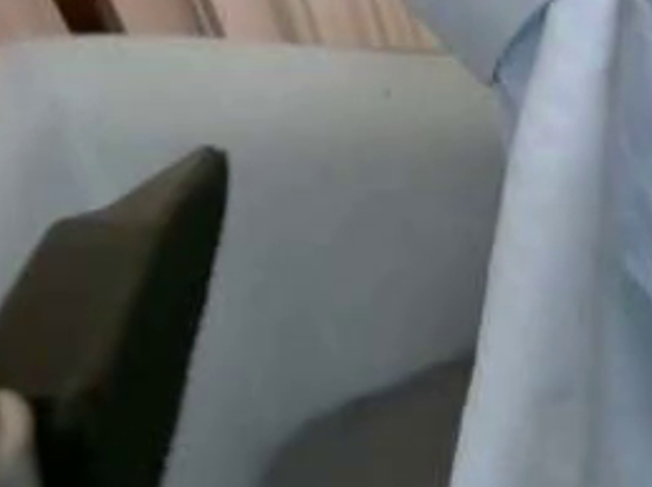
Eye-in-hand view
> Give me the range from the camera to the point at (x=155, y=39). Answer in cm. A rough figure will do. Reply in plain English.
The point at (x=155, y=39) appears at a camera distance of 72 cm.
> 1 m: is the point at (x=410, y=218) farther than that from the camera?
Nope.
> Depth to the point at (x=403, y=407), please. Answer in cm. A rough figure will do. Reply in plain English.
The depth of the point at (x=403, y=407) is 81 cm.
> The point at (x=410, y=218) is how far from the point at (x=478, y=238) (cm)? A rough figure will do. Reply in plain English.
In the real scene, the point at (x=478, y=238) and the point at (x=410, y=218) are separated by 6 cm, point to point.
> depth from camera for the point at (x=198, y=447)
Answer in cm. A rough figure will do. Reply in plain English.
From the viewpoint of this photo, the point at (x=198, y=447) is 77 cm away.
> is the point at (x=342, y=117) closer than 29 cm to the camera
Nope.
